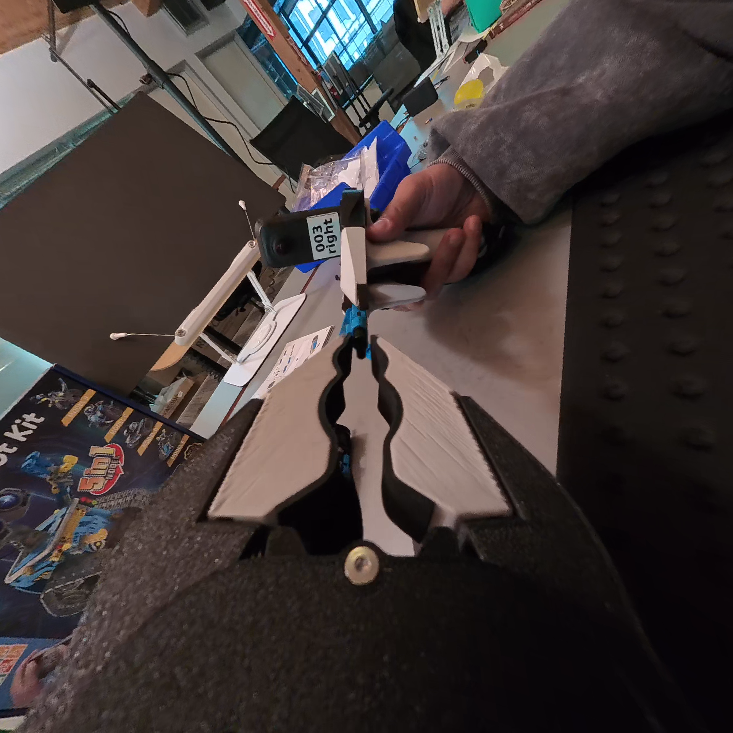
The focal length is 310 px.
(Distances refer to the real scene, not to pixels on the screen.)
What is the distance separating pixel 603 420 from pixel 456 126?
0.25 metres

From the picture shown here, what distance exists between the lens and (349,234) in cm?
19.3

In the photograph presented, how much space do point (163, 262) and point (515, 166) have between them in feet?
1.66

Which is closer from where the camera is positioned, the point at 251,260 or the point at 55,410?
the point at 55,410

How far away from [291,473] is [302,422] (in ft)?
0.06

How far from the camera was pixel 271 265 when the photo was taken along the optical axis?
0.945 ft

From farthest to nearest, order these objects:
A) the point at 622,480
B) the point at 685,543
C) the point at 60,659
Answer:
the point at 60,659, the point at 622,480, the point at 685,543

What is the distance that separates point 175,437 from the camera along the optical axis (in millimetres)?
459

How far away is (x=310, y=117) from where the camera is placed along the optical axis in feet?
5.39

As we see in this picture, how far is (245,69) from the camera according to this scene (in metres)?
4.53

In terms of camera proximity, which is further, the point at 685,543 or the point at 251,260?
the point at 251,260

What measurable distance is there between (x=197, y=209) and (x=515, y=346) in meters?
0.56

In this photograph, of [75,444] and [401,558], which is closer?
[401,558]

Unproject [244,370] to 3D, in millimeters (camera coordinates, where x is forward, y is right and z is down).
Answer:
(604, -240, 9)

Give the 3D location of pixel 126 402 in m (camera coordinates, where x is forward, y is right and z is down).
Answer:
(0.417, -0.325, 0.049)

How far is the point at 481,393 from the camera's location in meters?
0.21

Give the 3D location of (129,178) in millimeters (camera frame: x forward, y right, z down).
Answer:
(494, -381, -302)

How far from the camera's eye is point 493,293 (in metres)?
0.27

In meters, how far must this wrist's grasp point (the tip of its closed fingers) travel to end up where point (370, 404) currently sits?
0.15

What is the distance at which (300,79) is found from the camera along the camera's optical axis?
369.9cm

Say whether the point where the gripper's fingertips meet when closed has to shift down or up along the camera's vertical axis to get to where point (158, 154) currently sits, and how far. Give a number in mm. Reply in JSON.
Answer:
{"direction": "up", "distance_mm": 340}

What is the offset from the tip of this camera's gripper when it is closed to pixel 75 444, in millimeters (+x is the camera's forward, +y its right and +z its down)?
(221, -354, 109)

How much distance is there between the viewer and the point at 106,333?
449 millimetres

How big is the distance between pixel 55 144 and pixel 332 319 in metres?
4.56

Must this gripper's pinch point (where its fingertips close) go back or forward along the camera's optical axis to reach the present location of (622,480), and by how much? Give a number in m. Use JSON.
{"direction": "back", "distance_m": 0.030}

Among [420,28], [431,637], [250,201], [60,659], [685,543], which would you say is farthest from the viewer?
[420,28]

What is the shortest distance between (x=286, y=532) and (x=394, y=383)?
56mm
